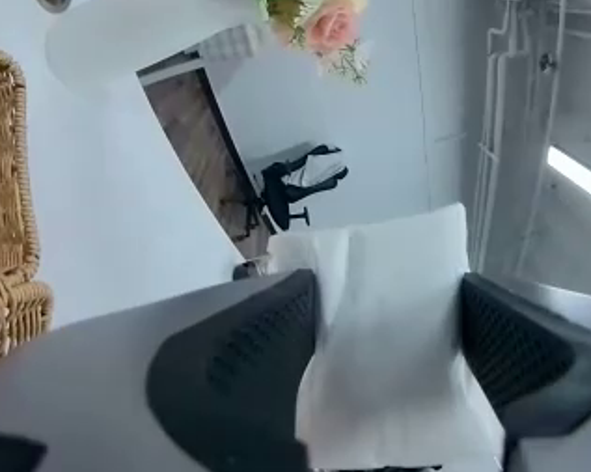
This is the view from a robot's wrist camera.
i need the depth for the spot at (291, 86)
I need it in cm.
Roughly 239.1 cm.

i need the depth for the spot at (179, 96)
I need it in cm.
Roughly 196.2 cm.

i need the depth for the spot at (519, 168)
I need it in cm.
Roughly 277.2 cm.

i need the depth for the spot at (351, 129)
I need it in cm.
Roughly 270.7 cm.

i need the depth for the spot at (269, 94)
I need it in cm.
Roughly 243.8 cm.

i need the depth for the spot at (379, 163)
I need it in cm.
Roughly 301.5 cm.

